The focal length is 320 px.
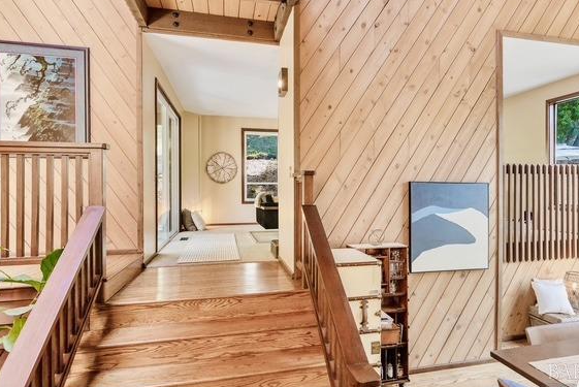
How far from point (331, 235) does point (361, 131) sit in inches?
43.4

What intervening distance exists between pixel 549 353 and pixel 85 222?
319 centimetres

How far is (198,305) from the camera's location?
236 cm

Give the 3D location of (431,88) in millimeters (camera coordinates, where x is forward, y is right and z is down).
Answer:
(3374, 1528, -1129)

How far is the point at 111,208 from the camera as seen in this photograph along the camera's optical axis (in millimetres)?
3305

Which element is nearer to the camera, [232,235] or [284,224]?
[284,224]

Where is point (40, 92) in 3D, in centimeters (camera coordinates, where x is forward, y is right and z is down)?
(314, -237, -97)

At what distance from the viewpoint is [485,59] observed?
3464 mm

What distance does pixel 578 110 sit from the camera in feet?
15.4

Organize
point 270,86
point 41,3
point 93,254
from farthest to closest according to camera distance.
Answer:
1. point 270,86
2. point 41,3
3. point 93,254

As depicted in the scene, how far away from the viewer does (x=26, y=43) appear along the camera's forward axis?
3.09m

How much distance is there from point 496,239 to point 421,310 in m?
1.17

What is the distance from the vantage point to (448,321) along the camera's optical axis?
3.43m

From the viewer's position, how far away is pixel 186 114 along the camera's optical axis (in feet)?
24.0

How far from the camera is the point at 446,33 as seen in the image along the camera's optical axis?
339 cm

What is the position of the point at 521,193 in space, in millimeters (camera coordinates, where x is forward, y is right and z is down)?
(3672, 2723, 0)

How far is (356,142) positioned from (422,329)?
6.87 feet

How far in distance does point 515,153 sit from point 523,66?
1.79m

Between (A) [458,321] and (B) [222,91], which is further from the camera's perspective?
(B) [222,91]

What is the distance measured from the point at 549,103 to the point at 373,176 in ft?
13.1

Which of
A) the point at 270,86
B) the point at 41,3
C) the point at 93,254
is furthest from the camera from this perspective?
the point at 270,86

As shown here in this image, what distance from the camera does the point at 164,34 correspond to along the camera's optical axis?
3.34 meters

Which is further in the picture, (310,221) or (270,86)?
(270,86)
